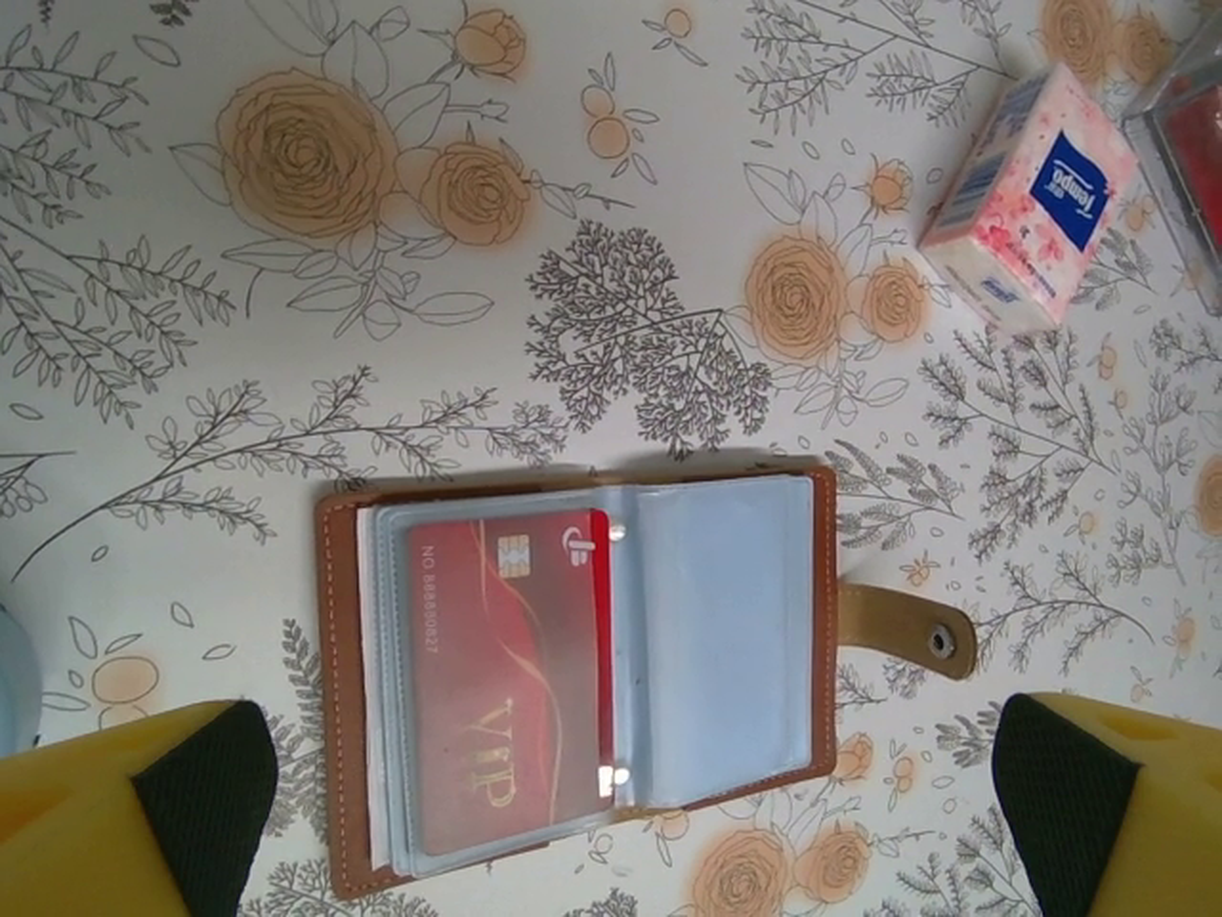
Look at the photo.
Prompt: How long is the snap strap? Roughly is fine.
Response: roughly 5 cm

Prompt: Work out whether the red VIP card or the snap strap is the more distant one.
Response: the snap strap

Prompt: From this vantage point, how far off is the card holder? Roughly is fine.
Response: roughly 20 cm

